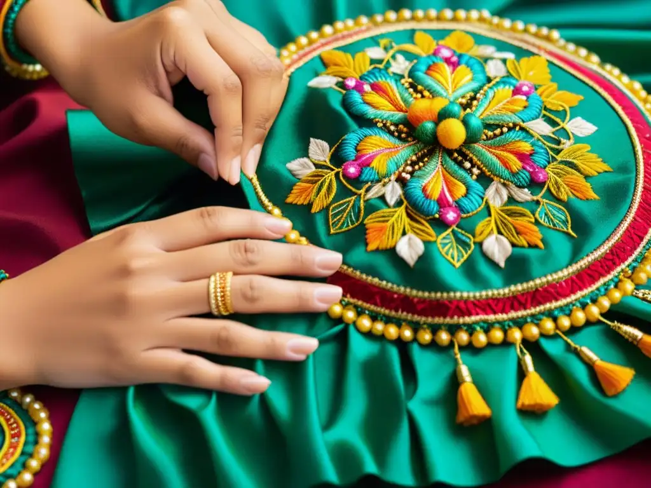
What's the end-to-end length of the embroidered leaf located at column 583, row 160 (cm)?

2.6

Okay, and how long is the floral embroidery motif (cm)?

15.3

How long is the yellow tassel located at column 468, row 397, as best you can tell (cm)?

3.7

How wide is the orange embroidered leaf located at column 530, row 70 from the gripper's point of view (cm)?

1.3

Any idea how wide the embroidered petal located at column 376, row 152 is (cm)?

2.5

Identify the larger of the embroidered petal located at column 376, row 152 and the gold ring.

embroidered petal

